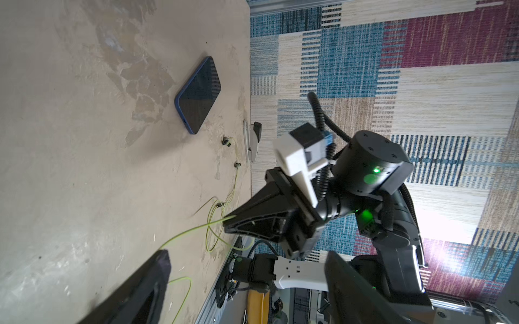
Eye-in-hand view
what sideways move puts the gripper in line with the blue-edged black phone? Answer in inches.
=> 3.6 inches left
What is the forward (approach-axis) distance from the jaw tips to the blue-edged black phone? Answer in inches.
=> 10.2 inches
